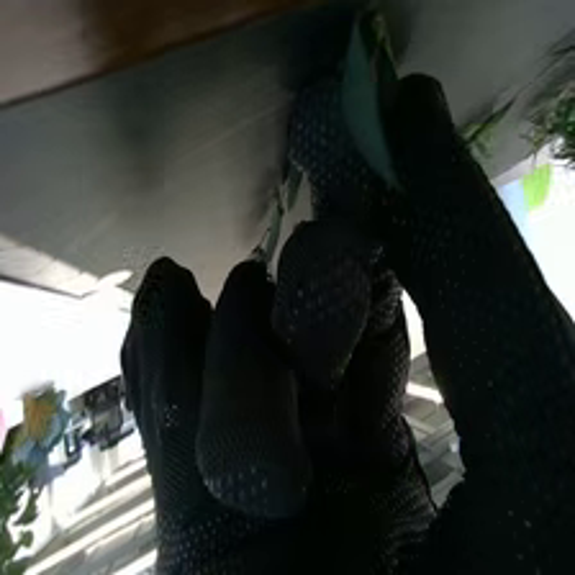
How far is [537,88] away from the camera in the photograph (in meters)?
0.171

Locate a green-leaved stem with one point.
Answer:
(368, 109)

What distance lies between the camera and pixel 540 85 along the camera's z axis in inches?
6.62
